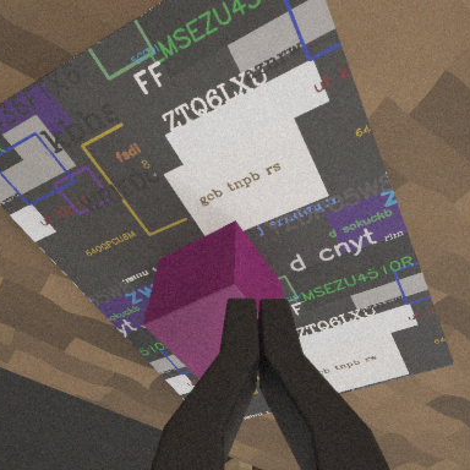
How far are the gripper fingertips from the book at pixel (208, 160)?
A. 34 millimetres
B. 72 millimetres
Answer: B
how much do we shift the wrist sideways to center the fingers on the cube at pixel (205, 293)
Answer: 17 millimetres to the left.
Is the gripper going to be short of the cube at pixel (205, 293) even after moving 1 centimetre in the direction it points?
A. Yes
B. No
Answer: A
